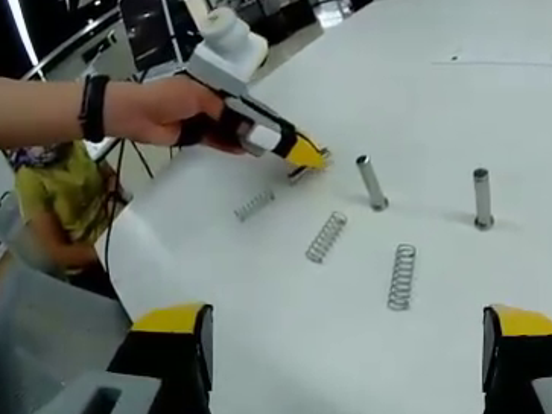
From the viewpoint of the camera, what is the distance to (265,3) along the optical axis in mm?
4482

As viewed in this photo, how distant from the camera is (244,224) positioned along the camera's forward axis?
384mm

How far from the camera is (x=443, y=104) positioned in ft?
1.180

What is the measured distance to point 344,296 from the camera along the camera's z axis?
0.251 meters

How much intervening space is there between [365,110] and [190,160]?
34.7 cm

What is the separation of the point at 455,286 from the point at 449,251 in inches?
1.30

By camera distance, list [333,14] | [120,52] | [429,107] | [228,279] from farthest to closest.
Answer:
[120,52] > [333,14] > [429,107] > [228,279]

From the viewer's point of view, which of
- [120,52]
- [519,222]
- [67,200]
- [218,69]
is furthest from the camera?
[120,52]

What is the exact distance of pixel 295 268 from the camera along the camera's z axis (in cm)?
29.8

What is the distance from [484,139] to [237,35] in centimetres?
27.4

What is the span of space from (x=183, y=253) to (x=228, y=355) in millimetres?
174

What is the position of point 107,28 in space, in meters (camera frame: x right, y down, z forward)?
(-3.417, -3.172, 4.850)

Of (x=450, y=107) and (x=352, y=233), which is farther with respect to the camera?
(x=450, y=107)

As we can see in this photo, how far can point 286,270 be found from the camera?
0.993 ft

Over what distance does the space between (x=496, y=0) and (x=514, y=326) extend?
89.0 centimetres

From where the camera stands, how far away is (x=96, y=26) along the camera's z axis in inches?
187.74

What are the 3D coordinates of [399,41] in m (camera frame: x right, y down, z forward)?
(0.252, -0.352, 0.584)

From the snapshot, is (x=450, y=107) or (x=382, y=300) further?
(x=450, y=107)

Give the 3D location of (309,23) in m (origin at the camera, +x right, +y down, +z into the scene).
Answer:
(0.441, -2.965, 4.624)

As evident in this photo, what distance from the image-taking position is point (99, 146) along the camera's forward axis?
52.3cm

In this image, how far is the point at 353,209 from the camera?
1.029ft

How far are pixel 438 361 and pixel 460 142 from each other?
233mm

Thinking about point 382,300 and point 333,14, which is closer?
point 382,300
